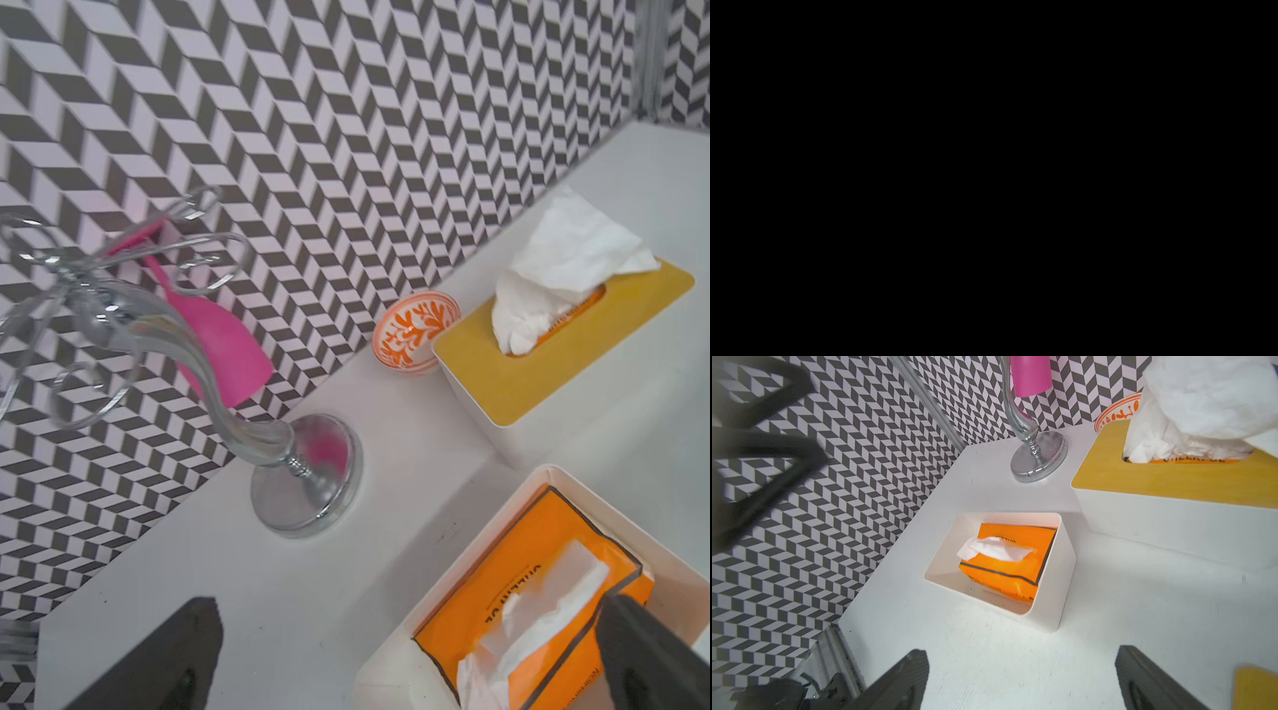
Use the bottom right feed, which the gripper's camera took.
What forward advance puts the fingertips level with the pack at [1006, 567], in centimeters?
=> 16.1 cm
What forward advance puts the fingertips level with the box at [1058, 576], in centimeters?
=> 14.9 cm
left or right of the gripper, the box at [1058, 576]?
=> right
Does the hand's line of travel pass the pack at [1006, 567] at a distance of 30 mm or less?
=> nope
